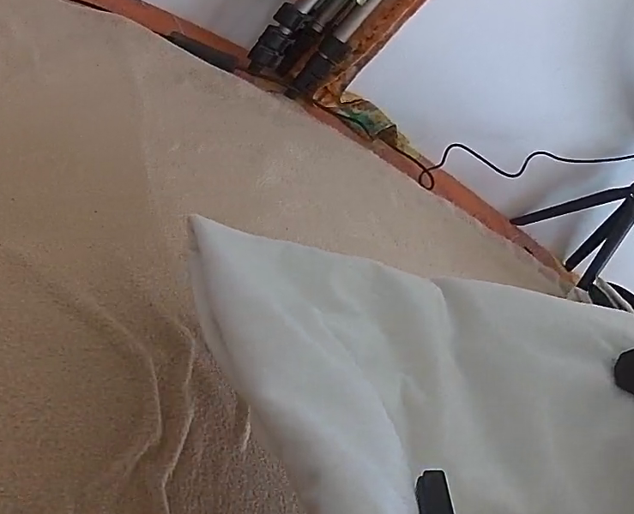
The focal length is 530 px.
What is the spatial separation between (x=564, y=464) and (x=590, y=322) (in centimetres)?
5.9

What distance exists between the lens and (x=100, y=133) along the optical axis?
0.297m

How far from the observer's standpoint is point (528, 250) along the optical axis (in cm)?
62.4

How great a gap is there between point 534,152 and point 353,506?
23.31 inches

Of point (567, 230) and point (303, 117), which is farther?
point (567, 230)

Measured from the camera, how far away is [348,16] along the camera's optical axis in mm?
447

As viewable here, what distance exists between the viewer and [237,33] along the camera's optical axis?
0.512m

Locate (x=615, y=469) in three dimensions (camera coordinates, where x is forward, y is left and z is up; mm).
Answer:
(157, -108, -75)

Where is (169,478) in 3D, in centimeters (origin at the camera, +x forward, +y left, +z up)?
(18.1, 5.8, -8.1)

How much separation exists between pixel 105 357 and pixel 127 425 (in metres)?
0.031

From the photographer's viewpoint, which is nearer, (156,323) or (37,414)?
(37,414)

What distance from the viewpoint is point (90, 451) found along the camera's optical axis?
17.1 centimetres

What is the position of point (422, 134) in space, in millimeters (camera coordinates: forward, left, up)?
(587, -118, 143)

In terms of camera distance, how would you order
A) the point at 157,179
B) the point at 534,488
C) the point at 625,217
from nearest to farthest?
the point at 534,488 < the point at 157,179 < the point at 625,217

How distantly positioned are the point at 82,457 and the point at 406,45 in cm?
48.6

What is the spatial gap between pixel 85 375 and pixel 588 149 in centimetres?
60.0

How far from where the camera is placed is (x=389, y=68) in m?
0.533

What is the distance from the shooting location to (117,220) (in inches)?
10.20

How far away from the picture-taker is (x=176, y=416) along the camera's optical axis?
201 mm

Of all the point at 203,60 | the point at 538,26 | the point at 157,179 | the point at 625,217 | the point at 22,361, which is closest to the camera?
the point at 22,361

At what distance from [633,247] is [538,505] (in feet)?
2.176

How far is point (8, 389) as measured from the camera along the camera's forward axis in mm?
171
